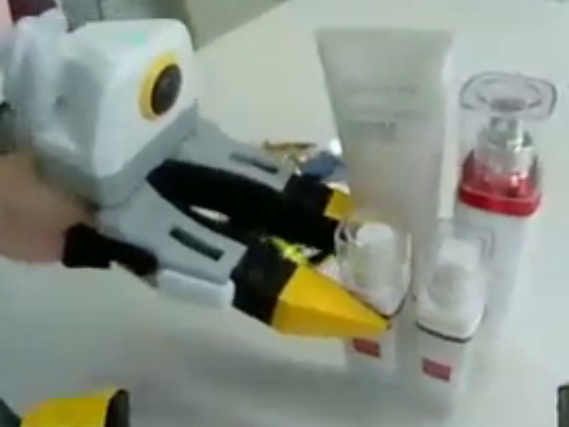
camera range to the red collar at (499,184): 16.4 cm
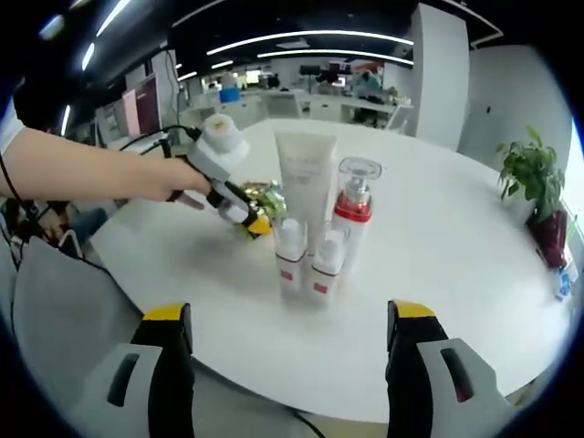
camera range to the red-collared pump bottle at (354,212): 17.4 cm
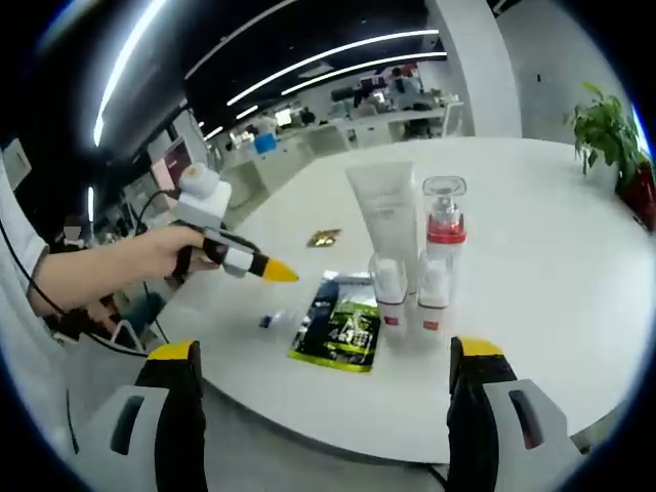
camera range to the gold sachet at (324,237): 47.4 cm
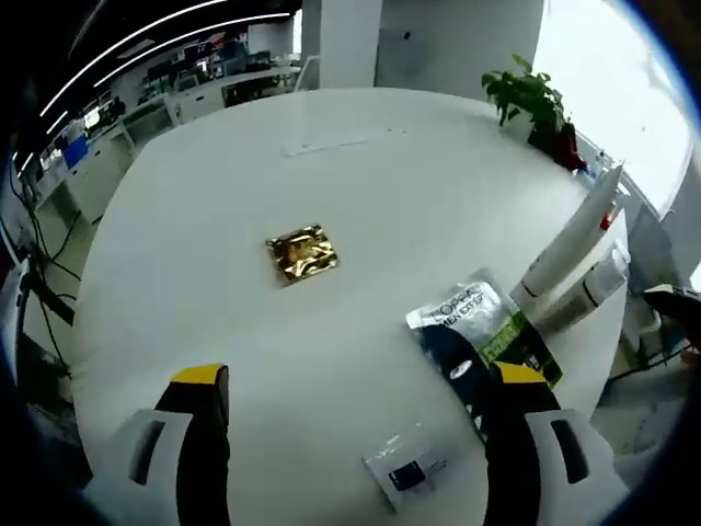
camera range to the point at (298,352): 17.1 cm
